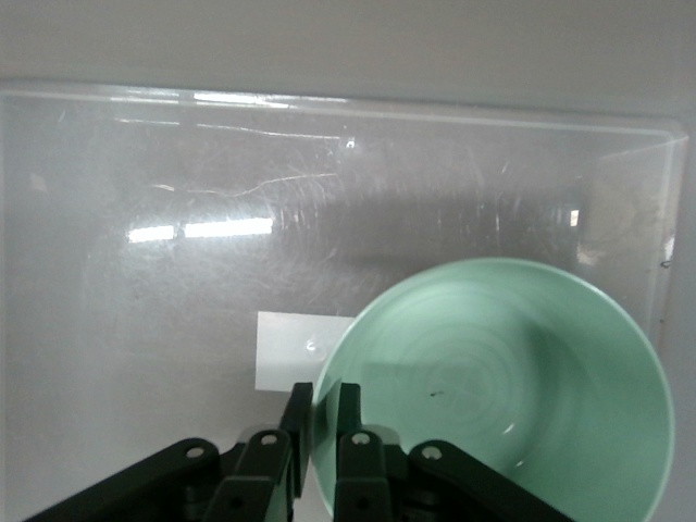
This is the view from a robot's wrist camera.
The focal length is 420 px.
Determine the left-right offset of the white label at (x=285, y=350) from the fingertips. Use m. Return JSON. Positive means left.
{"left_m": 0.019}

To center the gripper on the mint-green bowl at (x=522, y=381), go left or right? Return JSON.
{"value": "right"}

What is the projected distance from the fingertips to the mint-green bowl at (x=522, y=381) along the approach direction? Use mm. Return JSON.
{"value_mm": 23}

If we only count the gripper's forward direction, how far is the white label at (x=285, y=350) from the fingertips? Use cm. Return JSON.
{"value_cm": 2.7}

